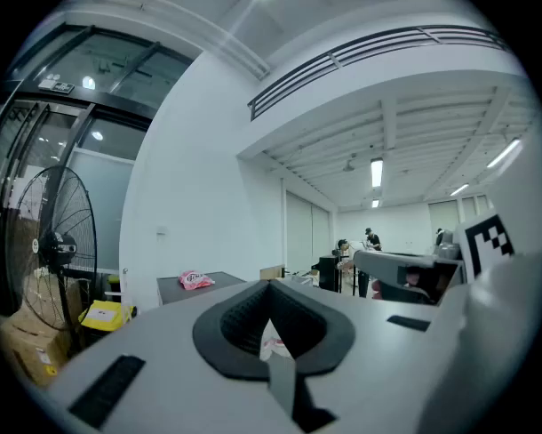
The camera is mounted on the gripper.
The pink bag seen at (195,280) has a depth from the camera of 0.79 m.
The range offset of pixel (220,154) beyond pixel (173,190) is 0.45 m.
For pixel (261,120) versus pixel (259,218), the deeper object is pixel (259,218).
